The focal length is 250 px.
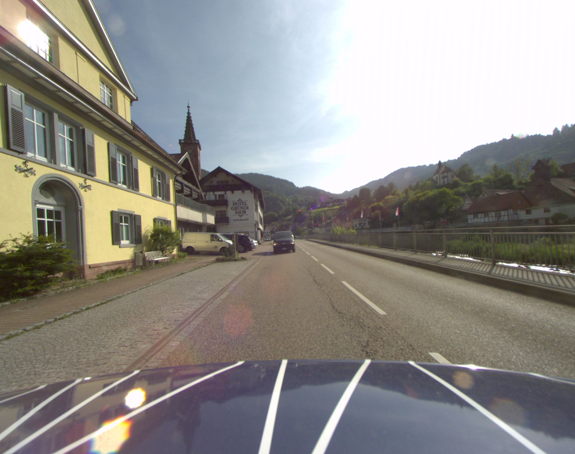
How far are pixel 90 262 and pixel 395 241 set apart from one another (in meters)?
15.5

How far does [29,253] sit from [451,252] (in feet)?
46.0

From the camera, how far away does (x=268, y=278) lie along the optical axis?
9614 millimetres

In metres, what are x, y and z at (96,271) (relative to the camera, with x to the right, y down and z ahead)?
(-7.86, 1.85, 9.95)

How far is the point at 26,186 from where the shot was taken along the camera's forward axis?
7.52 metres

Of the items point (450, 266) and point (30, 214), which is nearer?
point (30, 214)

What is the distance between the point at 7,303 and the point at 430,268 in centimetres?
1321

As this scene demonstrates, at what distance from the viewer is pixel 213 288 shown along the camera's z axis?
8063 millimetres

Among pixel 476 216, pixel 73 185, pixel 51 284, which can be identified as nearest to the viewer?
pixel 51 284

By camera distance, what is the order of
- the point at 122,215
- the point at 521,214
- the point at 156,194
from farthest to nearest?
the point at 521,214, the point at 156,194, the point at 122,215

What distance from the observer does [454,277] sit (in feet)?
25.2

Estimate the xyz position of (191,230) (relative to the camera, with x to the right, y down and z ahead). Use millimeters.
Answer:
(-10528, 373, 26965)

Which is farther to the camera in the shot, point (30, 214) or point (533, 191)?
point (533, 191)

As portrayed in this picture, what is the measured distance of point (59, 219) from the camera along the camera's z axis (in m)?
9.17

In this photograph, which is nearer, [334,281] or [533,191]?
[334,281]

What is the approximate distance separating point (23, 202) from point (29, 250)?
1.99m

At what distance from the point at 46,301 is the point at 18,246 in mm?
2088

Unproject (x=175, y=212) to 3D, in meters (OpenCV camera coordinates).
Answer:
(-8.20, -1.00, 17.96)

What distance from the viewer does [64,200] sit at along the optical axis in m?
9.21

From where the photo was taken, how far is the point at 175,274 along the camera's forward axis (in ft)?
35.6

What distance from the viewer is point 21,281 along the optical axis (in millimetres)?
5989

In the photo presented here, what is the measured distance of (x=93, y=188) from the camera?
33.6 ft

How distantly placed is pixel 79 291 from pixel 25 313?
216 cm
